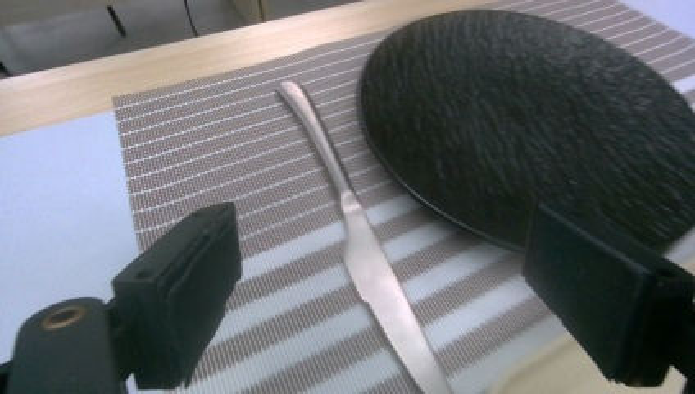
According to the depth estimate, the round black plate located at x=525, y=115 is 23.2 cm from the camera.
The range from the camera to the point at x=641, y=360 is 6.6 cm.
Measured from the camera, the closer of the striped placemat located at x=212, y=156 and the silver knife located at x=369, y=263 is the silver knife.
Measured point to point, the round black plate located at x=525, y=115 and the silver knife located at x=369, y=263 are 14.6 cm apart.
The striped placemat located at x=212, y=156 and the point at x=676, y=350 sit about 21.4 cm from each other.
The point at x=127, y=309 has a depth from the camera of 6.4 cm.
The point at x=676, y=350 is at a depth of 6.3 cm.
